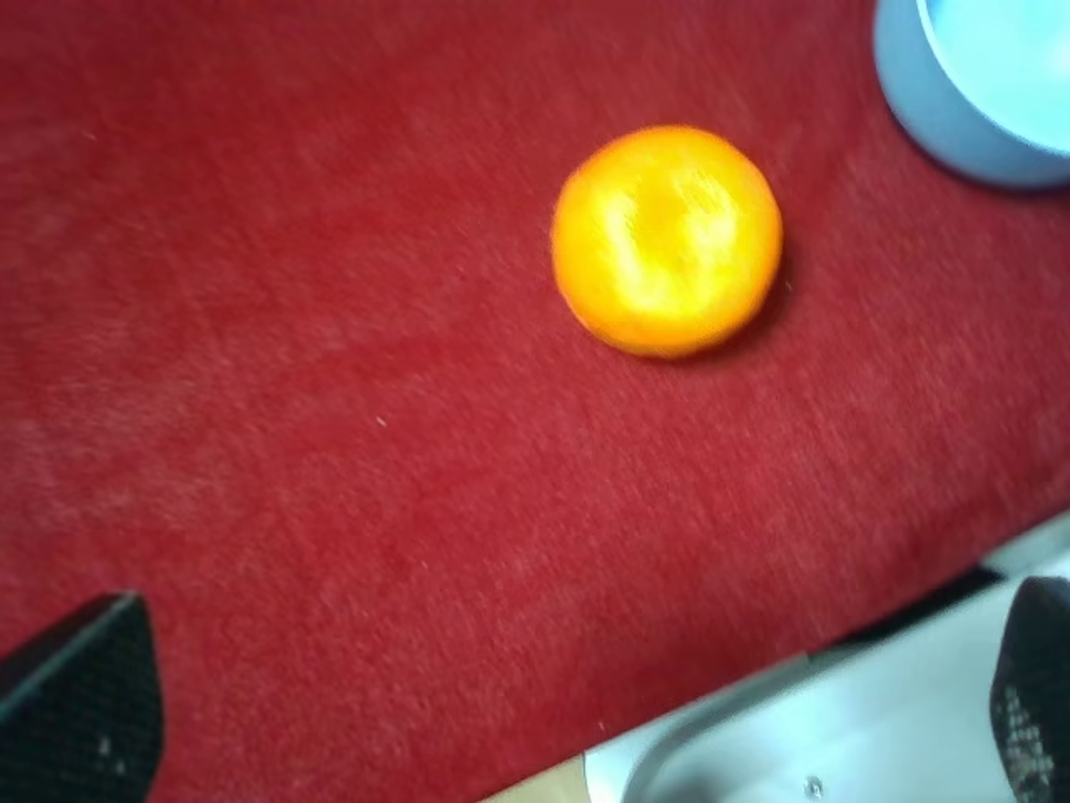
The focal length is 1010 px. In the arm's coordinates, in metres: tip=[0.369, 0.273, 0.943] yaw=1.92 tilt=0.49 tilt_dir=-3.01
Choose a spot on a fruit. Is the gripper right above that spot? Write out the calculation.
Fruit: at (667, 240)
Going straight down, the gripper lands at: (474, 545)
Offset right in the picture ≈ 0.056 m
Offset up in the picture ≈ 0.095 m
Picture right, in the arm's axes = (cos(yaw), sin(yaw)) = (cos(1.92), sin(1.92)) = (-0.342, 0.940)
Picture up, in the arm's axes = (-sin(yaw), cos(yaw)) = (-0.940, -0.342)
Move = offset right × picture right + offset up × picture up = 0.056 × (-0.342, 0.940) + 0.095 × (-0.940, -0.342) = (-0.108, 0.020) m
Goal = tip + move = (0.369, 0.273) + (-0.108, 0.020) = (0.261, 0.293) m
Length of the move = √((-0.108)² + 0.020²) = 0.110 m
Lined up (within 0.02 m)? 0.110 ≥ 0.02, so no
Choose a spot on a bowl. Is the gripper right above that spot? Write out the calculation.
Bowl: at (937, 126)
Going straight down, the gripper lands at: (474, 545)
Offset right in the picture ≈ 0.156 m
Offset up in the picture ≈ 0.141 m
Picture right, in the arm's axes = (cos(yaw), sin(yaw)) = (cos(1.92), sin(1.92)) = (-0.342, 0.940)
Picture up, in the arm's axes = (-sin(yaw), cos(yaw)) = (-0.940, -0.342)
Move = offset right × picture right + offset up × picture up = 0.156 × (-0.342, 0.940) + 0.141 × (-0.940, -0.342) = (-0.186, 0.098) m
Goal = tip + move = (0.369, 0.273) + (-0.186, 0.098) = (0.183, 0.371) m
Length of the move = √((-0.186)² + 0.098²) = 0.210 m
Lined up (within 0.02 m)? 0.210 ≥ 0.02, so no
